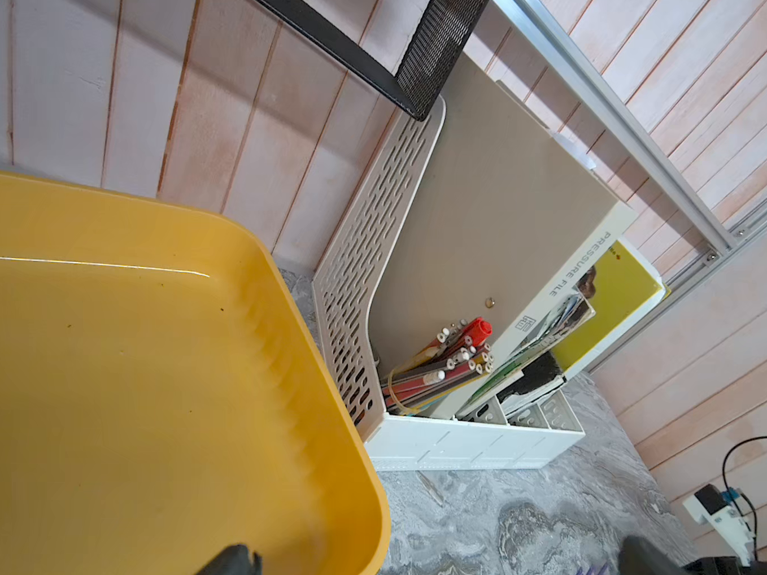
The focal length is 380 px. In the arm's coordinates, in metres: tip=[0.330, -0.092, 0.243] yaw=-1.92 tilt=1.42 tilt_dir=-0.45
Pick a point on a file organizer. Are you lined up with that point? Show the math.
File organizer: at (365, 276)
Spot straight below the gripper: below the image
Offset right in the image: about -0.012 m
Offset up in the image: about 0.307 m
Image right, in the arm's axes = (cos(yaw), sin(yaw)) = (cos(-1.92), sin(-1.92)) = (-0.342, -0.940)
Image up, in the arm's axes = (-sin(yaw), cos(yaw)) = (0.940, -0.342)
Move = offset right * image right + offset up * image up = -0.012 * (-0.342, -0.940) + 0.307 * (0.940, -0.342) = (0.293, -0.094) m
Goal = tip + move = (0.330, -0.092) + (0.293, -0.094) = (0.623, -0.186) m
Length of the move = sqrt(0.293^2 + (-0.094)^2) = 0.308 m
Lined up (within 0.02 m)? 0.308 >= 0.02, so no
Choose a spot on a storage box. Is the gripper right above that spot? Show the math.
Storage box: at (78, 375)
Spot straight below the gripper: below the image
Offset right in the image: about -0.173 m
Offset up in the image: about 0.164 m
Image right, in the arm's axes = (cos(yaw), sin(yaw)) = (cos(-1.92), sin(-1.92)) = (-0.342, -0.940)
Image up, in the arm's axes = (-sin(yaw), cos(yaw)) = (0.940, -0.342)
Move = offset right * image right + offset up * image up = -0.173 * (-0.342, -0.940) + 0.164 * (0.940, -0.342) = (0.213, 0.107) m
Goal = tip + move = (0.330, -0.092) + (0.213, 0.107) = (0.543, 0.015) m
Length of the move = sqrt(0.213^2 + 0.107^2) = 0.238 m
Lined up (within 0.02 m)? 0.238 >= 0.02, so no
